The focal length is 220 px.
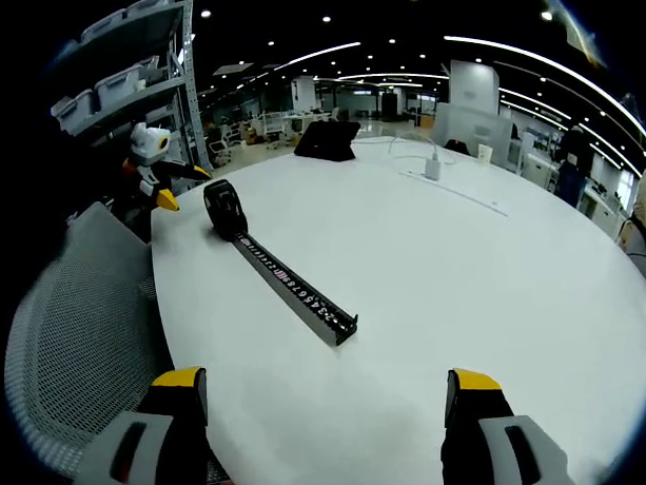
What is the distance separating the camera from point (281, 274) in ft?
0.79

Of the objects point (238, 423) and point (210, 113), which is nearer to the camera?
point (238, 423)

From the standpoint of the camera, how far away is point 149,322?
21.9cm

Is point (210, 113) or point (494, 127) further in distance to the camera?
point (210, 113)

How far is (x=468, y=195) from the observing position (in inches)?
15.21

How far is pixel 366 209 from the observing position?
348 millimetres

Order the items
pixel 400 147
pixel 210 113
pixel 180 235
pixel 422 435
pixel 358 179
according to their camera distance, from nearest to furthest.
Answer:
pixel 422 435, pixel 180 235, pixel 358 179, pixel 400 147, pixel 210 113

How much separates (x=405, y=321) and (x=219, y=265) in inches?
8.97

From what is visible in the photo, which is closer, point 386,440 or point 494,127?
point 386,440

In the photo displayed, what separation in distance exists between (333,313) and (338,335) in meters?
0.02

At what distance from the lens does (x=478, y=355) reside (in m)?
0.14

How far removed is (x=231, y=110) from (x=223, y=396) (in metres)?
6.32

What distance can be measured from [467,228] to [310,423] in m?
0.32

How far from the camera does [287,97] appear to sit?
4988 millimetres

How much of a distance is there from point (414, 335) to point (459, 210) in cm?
26.9

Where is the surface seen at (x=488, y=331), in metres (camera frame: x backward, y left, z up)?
(-0.155, -0.156, -0.080)

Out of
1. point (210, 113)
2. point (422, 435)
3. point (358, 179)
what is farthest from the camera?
point (210, 113)

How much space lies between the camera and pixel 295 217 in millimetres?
343

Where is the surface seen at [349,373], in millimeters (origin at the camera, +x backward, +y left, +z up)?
(-147, -20, -99)

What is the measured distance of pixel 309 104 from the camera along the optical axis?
5111 mm

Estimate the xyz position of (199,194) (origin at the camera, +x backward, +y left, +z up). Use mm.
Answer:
(-565, 354, 144)

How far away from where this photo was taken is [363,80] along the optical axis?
15.551ft

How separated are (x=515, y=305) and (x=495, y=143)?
104.8cm
